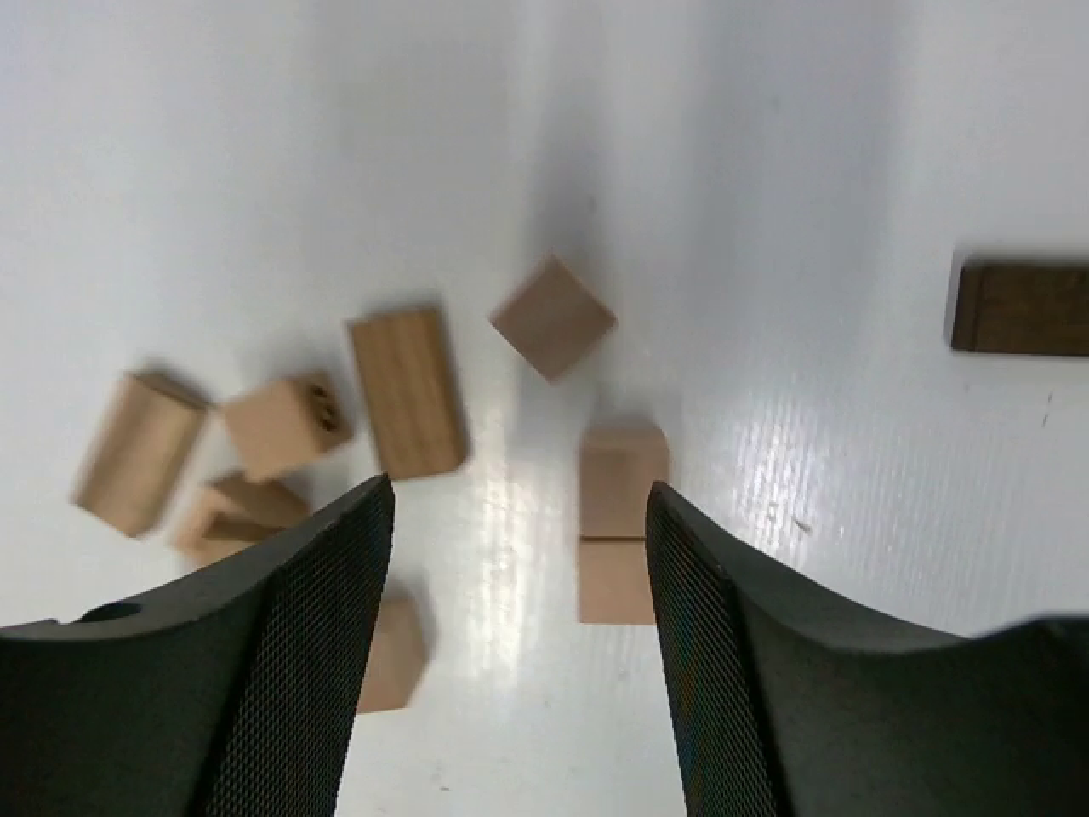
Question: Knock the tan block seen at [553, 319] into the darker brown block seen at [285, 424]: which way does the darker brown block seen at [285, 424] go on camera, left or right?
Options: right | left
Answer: left

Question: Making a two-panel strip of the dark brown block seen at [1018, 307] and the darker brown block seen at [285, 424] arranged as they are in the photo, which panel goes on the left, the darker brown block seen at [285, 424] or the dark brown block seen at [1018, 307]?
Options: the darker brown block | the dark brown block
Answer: the darker brown block

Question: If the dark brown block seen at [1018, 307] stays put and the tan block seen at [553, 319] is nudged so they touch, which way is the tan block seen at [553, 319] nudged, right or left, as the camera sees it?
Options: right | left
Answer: right

